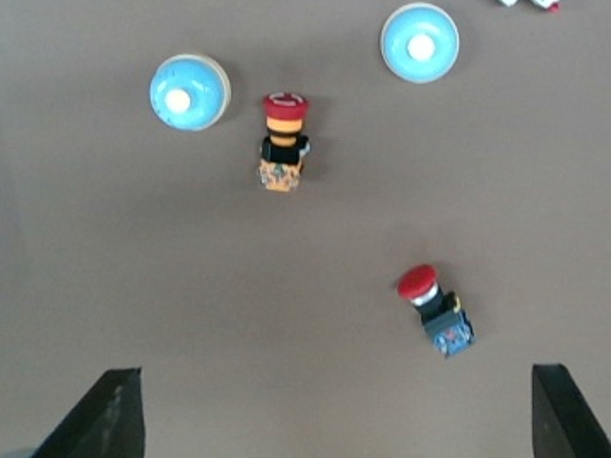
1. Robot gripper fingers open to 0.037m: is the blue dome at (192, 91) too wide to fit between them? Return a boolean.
True
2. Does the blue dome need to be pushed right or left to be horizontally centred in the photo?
Right.
